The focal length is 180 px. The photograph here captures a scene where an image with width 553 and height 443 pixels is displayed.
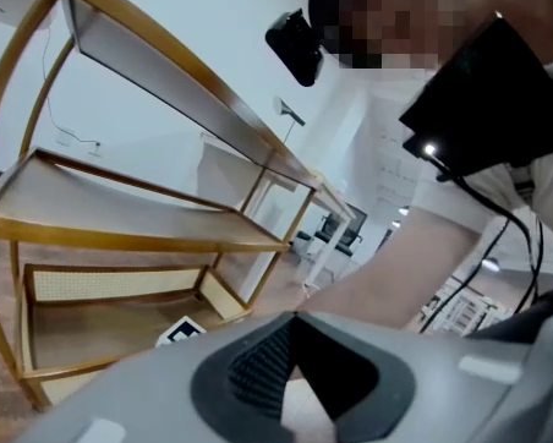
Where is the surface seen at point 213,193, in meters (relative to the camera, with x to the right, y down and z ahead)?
(-0.523, -0.230, 1.484)

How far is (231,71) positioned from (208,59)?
18.9cm

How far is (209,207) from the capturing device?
0.58m

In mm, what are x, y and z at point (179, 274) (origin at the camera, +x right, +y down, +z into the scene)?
(-376, 206, 654)

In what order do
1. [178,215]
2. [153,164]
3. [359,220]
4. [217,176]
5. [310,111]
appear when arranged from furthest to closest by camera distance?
[359,220] → [310,111] → [217,176] → [153,164] → [178,215]

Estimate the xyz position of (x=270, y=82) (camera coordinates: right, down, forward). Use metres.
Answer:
(-0.048, -1.126, 1.292)

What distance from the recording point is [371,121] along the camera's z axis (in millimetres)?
3174

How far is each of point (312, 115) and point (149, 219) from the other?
208.4 cm

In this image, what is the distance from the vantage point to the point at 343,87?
198.9 centimetres

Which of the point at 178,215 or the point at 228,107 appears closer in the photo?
the point at 228,107

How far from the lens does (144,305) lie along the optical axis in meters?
0.57

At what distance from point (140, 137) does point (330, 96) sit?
80.48 inches

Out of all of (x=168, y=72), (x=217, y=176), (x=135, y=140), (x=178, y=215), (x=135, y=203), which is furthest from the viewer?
(x=217, y=176)

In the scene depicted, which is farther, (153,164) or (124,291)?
(153,164)

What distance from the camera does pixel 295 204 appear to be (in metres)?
0.73

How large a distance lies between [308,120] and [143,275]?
80.14 inches

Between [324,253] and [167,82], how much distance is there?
1.48 meters

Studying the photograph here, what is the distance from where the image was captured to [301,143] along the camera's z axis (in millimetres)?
2002

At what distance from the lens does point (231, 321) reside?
528mm

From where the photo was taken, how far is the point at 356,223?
227.1 centimetres

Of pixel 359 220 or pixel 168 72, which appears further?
pixel 359 220

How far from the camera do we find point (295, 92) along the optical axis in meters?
1.53

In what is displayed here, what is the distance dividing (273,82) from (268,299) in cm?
163.8
